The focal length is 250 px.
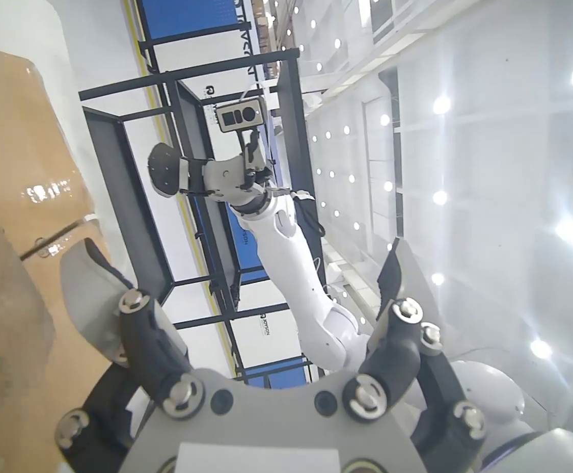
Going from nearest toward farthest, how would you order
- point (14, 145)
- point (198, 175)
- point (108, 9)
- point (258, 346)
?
1. point (14, 145)
2. point (198, 175)
3. point (108, 9)
4. point (258, 346)

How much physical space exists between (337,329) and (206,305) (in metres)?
2.996

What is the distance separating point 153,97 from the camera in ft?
7.889

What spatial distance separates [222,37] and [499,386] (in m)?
3.237

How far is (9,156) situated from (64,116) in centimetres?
38.2

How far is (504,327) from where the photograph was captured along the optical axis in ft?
10.443

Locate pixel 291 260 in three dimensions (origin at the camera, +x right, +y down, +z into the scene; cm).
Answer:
(0.9, 4.2, 44.2)

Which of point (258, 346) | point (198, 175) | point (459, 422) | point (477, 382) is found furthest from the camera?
point (258, 346)

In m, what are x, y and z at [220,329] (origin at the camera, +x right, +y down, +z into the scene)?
(-0.919, 1.290, 3.360)

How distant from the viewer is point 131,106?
197.1 centimetres

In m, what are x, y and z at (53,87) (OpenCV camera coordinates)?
(-0.398, -0.254, 0.364)

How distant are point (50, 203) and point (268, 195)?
25.8 cm

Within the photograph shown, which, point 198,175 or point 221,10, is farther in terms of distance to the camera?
point 221,10

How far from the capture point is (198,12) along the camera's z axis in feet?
7.454

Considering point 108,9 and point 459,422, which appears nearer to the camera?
point 459,422

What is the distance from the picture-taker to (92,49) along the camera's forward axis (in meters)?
1.498

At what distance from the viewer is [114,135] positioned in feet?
2.964

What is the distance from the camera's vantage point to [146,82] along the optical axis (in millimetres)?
612

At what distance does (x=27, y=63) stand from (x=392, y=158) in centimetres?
536.6

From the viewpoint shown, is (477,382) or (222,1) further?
(222,1)

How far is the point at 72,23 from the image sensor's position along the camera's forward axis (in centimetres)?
129.5

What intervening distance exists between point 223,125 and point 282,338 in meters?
3.759

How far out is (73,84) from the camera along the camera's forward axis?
415mm
